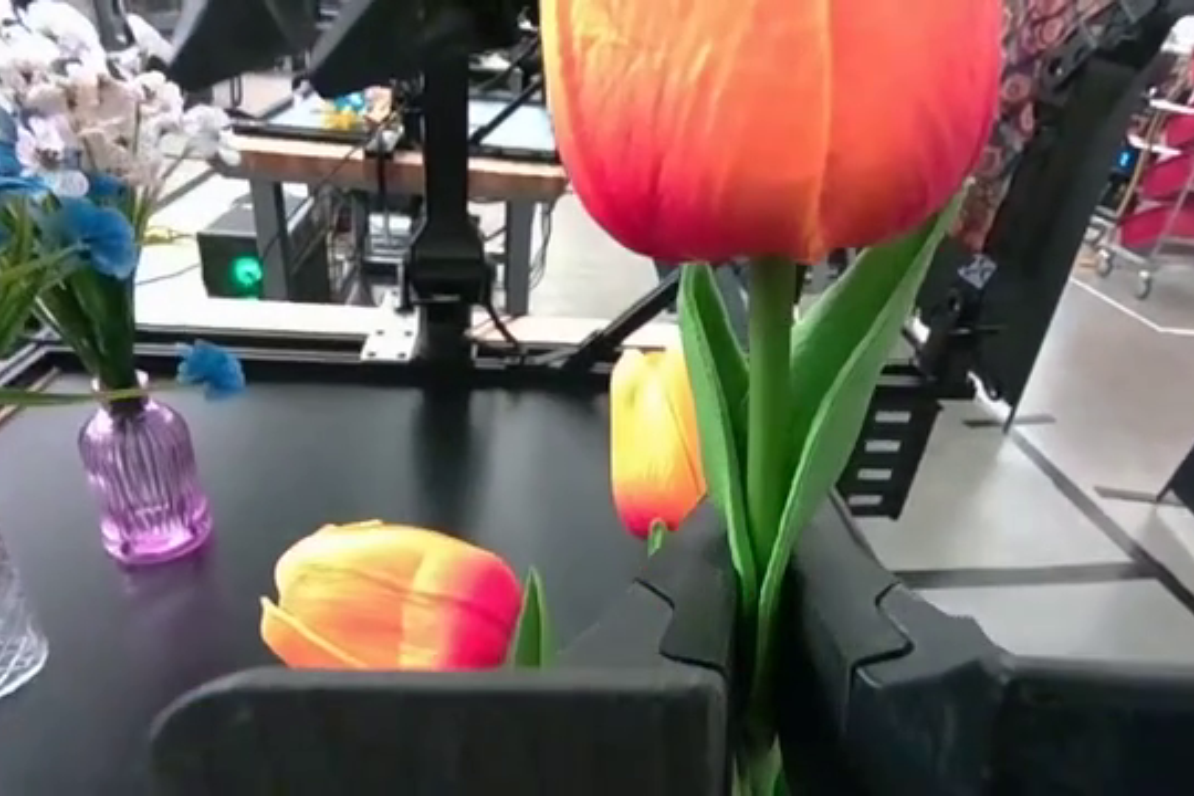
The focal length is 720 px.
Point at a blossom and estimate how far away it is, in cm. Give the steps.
Position in the image: (208, 368)
Opposite edges: (211, 343), (211, 399)
Span in pixels = 399 − 343 = 56 px
Real span ≈ 2.9 cm
Distance from the camera = focal length × real span ÷ span in pixels = 720 × 2.9 ÷ 56 = 37.3 cm
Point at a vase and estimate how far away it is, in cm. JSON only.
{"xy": [135, 438], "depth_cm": 46.3}
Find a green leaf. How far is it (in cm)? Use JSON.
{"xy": [715, 361], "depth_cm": 9.0}
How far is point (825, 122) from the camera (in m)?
0.070
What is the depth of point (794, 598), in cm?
7.6
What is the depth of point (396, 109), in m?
1.705
